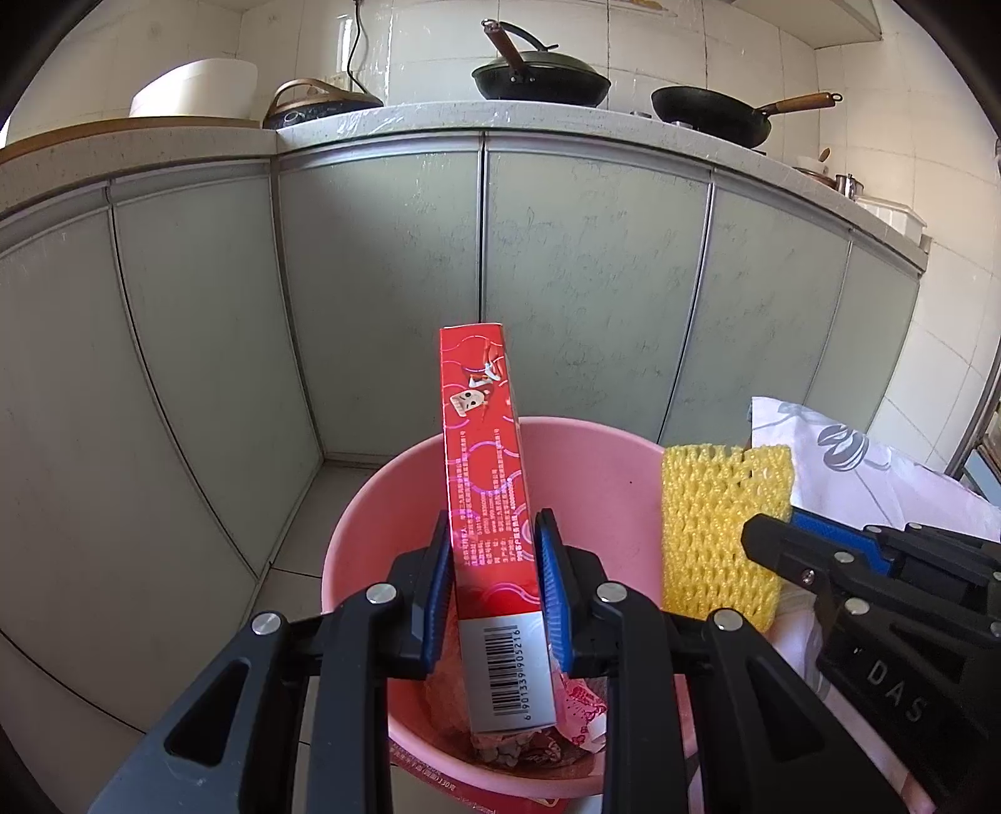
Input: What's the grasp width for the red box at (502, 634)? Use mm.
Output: 22 millimeters.
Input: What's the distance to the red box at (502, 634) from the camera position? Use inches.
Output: 3.6 inches.
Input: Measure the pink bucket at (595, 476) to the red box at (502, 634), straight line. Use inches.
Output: 7.4 inches.
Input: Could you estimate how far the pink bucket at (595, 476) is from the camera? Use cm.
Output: 26.6 centimeters.
